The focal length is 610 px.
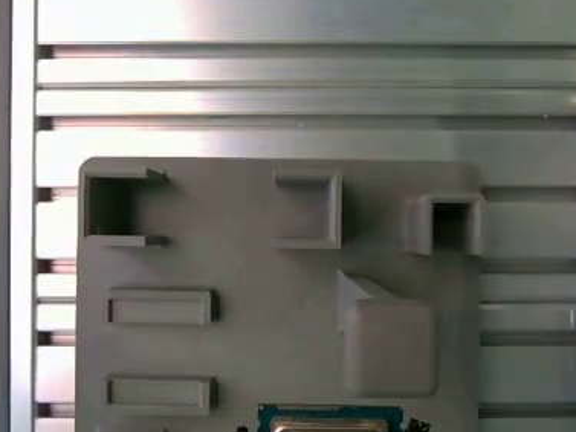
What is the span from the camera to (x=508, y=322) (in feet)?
1.081

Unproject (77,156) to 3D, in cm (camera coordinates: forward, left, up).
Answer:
(33.6, 11.7, 3.3)

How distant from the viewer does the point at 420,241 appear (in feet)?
0.957

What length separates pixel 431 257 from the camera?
0.324 meters

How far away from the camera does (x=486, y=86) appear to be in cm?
33.2

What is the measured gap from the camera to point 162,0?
1.105 ft

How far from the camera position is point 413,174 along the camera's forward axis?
1.072 ft

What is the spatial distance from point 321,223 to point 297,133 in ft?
0.170

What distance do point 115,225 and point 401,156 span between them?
0.157 m

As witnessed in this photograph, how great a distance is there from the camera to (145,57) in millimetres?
337

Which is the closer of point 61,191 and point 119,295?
point 119,295

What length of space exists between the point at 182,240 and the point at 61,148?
0.282 ft

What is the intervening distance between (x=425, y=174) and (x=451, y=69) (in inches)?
2.40

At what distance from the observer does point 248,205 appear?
0.326 meters

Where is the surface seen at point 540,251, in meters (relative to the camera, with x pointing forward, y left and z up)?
(0.330, -0.139, -0.019)

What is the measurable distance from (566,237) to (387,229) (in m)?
0.100

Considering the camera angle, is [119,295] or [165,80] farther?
[165,80]

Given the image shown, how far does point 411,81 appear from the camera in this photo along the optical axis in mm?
333

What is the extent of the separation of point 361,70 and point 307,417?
0.743 feet

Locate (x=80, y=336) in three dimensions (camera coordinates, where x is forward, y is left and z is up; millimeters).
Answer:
(325, 112, -65)
